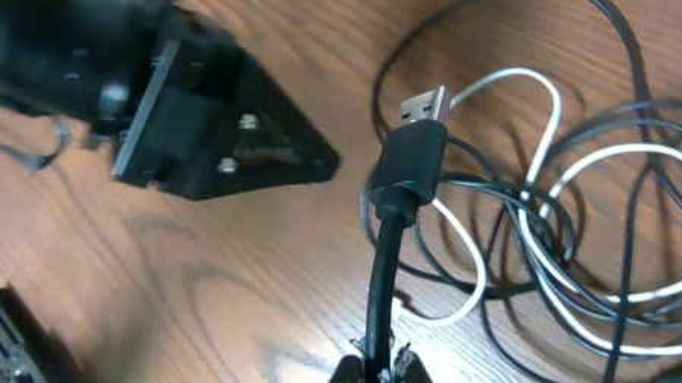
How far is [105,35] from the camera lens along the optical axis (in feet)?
0.638

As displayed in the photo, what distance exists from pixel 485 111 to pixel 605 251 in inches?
4.85

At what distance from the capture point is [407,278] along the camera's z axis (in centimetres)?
34.9

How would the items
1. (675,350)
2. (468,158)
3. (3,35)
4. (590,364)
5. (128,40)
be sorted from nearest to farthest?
(3,35) → (128,40) → (675,350) → (590,364) → (468,158)

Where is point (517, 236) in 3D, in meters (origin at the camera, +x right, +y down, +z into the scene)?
(0.115, 0.029, 0.314)

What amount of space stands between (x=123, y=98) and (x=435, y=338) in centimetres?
24.2

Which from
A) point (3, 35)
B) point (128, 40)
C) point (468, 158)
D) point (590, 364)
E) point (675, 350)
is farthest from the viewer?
point (468, 158)

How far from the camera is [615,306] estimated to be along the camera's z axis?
27.5 centimetres

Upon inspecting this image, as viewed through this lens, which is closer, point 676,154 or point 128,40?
point 128,40

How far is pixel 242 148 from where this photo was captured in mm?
218

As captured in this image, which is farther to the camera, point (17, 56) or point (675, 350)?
point (675, 350)

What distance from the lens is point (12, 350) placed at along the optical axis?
1.709 feet

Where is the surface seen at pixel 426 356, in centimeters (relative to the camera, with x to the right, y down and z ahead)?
(5.9, 11.4, 33.2)

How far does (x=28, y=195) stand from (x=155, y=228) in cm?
22.8

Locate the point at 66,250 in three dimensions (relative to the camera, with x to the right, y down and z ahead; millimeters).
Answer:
(-299, 65, 553)

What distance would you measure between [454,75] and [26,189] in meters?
0.530

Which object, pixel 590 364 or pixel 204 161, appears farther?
pixel 590 364

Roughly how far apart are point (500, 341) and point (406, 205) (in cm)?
23.0

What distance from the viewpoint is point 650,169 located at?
28.5 centimetres

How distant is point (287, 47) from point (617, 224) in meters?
0.303

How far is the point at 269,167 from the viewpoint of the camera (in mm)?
231

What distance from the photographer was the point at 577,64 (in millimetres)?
318

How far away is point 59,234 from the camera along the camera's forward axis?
1.851 ft
